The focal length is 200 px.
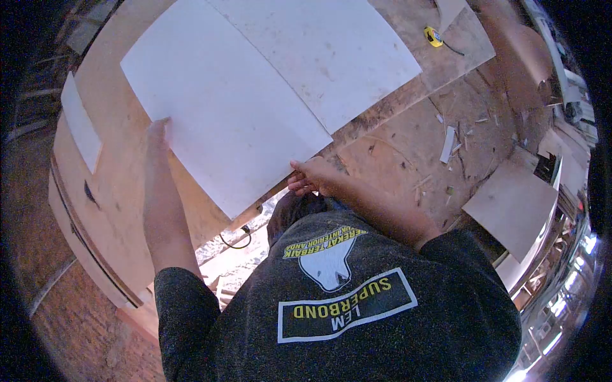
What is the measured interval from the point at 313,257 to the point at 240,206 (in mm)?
301

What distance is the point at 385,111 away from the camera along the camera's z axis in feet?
1.572

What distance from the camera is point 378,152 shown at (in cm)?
134.7

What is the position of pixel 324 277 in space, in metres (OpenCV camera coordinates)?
(0.027, 0.108, 0.233)

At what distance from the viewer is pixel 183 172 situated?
0.516m

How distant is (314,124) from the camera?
46.8 cm

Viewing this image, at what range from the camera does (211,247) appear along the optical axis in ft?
5.010

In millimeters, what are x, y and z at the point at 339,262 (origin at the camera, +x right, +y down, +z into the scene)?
(49, 94, 252)

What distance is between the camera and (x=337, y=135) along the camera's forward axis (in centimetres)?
50.4

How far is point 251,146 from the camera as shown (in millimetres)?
468

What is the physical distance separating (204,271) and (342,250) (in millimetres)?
1732

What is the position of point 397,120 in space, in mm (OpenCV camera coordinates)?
(694, -532, 1266)

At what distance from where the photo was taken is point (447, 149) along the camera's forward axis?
4.301 ft

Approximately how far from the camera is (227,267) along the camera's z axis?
1.594m
